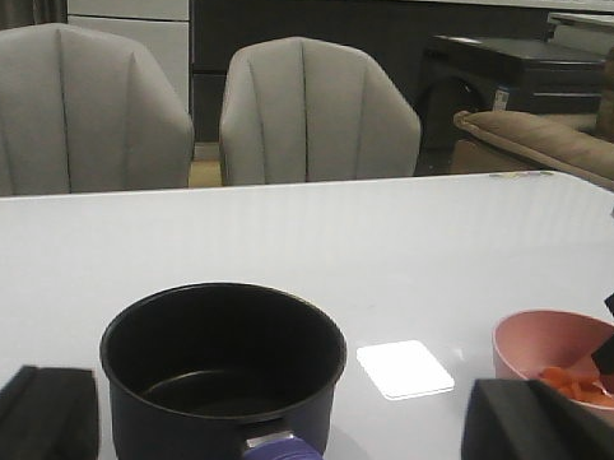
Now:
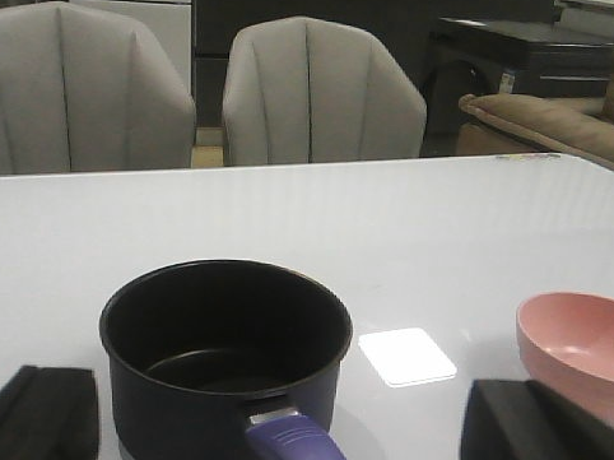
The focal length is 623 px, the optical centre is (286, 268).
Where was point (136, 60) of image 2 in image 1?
[135, 80]
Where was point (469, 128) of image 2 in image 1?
[464, 144]
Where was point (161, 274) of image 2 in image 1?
[160, 298]
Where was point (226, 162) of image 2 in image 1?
[223, 179]
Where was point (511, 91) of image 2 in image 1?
[505, 107]
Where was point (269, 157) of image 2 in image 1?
[266, 175]
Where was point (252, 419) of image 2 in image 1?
[249, 443]
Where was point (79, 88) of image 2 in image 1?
[79, 108]
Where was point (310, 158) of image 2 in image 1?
[306, 176]
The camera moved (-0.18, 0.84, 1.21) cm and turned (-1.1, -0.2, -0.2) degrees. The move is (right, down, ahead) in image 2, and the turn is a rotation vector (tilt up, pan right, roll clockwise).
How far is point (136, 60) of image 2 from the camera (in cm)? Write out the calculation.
Match in image 1: (135, 80)
Lens distortion: small
Corrected for the turn = (135, 80) rotated by (1.1, 0.2, 0.2) degrees = (137, 67)
Disparity in y = 67 - 60 = 7 px, too small to triangulate
Depth by eye: about 125.2 cm
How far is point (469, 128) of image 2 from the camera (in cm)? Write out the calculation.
Match in image 1: (464, 144)
Lens distortion: small
Corrected for the turn = (464, 144) rotated by (1.1, 0.2, 0.2) degrees = (468, 132)
Disparity in y = 132 - 128 = 4 px, too small to triangulate
Depth by eye: about 185.1 cm
